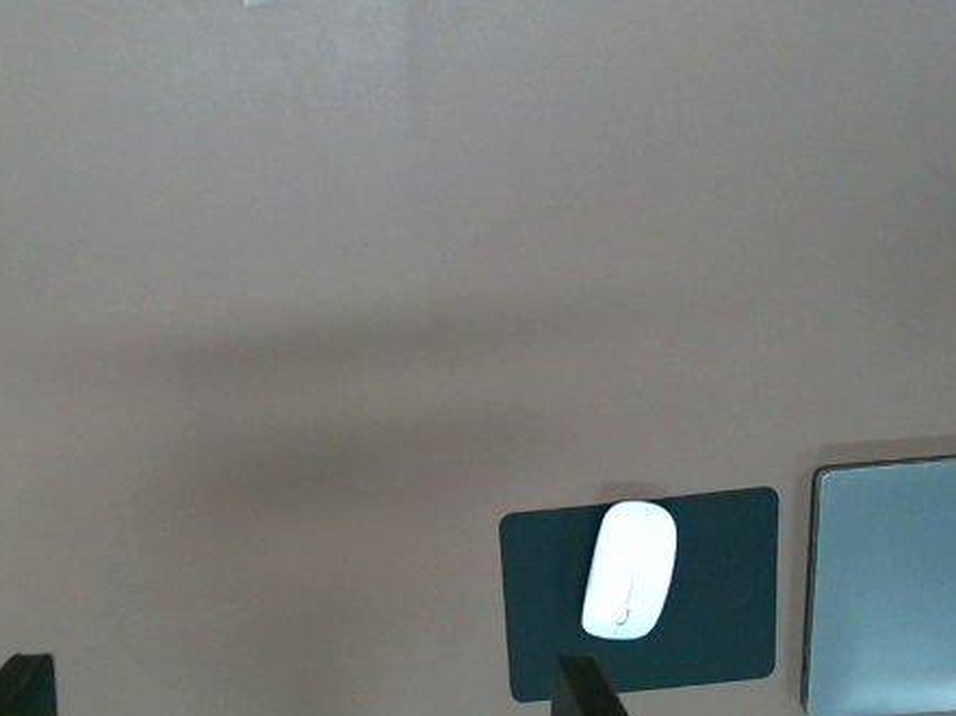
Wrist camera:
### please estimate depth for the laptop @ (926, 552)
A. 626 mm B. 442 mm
A.

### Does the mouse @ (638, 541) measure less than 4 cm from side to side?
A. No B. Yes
A.

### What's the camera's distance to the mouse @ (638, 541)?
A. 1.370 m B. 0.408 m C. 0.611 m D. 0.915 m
C.

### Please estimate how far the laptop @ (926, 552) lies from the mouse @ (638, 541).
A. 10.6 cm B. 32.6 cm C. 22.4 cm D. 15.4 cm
C.

